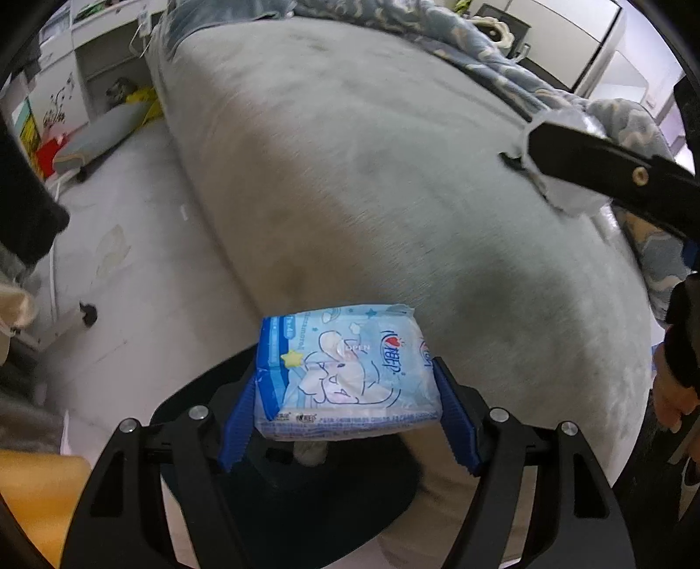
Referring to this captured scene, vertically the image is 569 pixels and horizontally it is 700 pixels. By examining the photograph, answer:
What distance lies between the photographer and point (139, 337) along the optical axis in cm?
44.5

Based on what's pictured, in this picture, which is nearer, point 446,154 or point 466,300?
point 466,300

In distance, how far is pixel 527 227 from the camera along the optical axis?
163mm

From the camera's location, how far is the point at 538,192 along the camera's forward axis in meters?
0.20

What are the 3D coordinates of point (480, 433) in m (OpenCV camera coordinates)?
(0.040, 0.043, 0.066)

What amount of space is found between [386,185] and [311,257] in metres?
0.08

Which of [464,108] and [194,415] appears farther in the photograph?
[464,108]

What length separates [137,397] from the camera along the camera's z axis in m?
0.39

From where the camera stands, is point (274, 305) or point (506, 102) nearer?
point (274, 305)

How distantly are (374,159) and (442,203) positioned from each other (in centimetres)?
5.7

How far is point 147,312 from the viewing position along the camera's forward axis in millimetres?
472

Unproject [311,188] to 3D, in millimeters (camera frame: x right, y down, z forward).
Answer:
(-26, -74, 185)

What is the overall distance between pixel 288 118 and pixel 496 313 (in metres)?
0.22

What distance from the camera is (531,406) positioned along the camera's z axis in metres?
0.12

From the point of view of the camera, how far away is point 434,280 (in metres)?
0.15

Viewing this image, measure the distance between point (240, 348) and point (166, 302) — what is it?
0.674 ft

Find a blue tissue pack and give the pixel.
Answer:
[346,377]

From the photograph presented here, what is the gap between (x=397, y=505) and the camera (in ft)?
0.65
